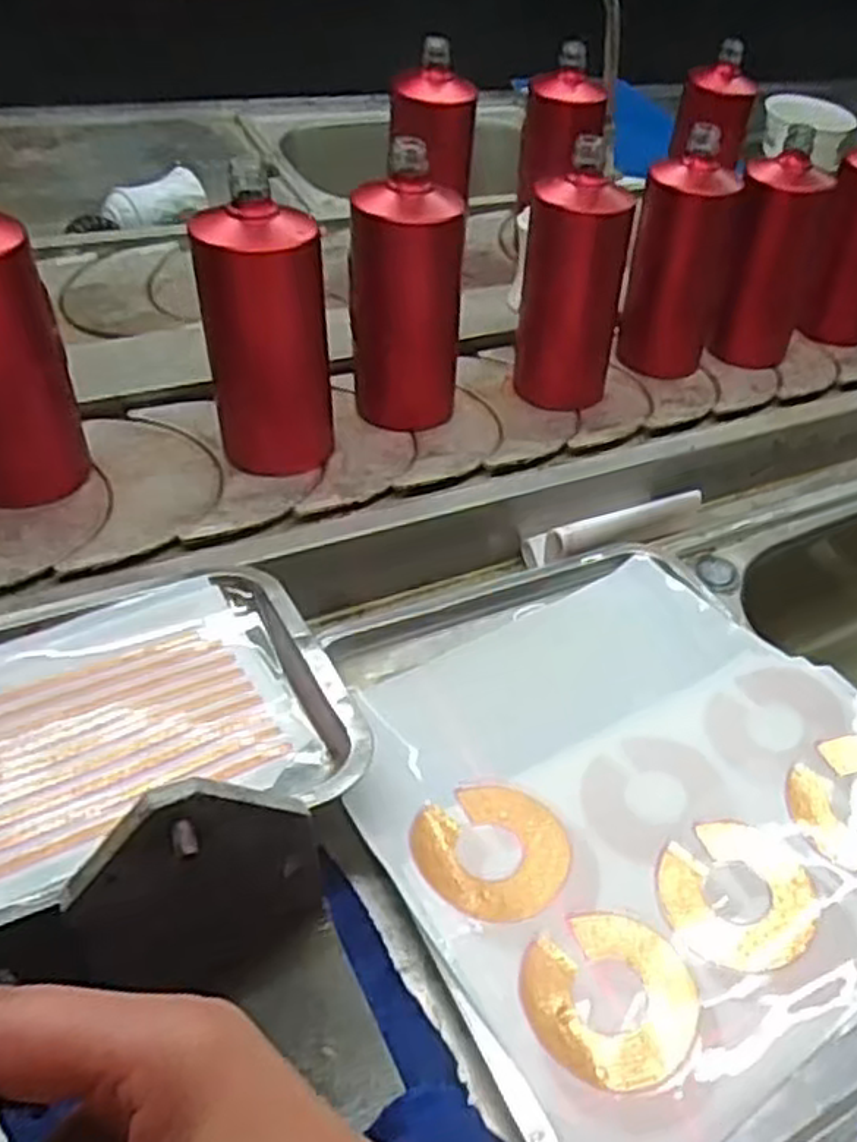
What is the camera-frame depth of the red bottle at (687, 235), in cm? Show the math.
Edges: (705, 122), (657, 379)
Physical size parallel to the image plane ≈ 23.4 cm
Apparent size = √((705 - 657)² + (379 - 122)²) = 261 px
Focal length ≈ 920 px
Depth = focal length × physical size / apparent size = 920 × 23.4 / 261 = 82.5 cm
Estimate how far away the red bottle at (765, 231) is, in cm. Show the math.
Edges: (800, 124), (753, 369)
Physical size parallel to the image plane ≈ 23.6 cm
Apparent size = √((800 - 753)² + (369 - 124)²) = 249 px
Depth = focal length × physical size / apparent size = 920 × 23.6 / 249 = 87.2 cm
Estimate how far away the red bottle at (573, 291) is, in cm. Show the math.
Edges: (594, 133), (550, 411)
Physical size parallel to the image plane ≈ 23.3 cm
Apparent size = √((594 - 550)² + (411 - 133)²) = 281 px
Depth = focal length × physical size / apparent size = 920 × 23.3 / 281 = 76.3 cm
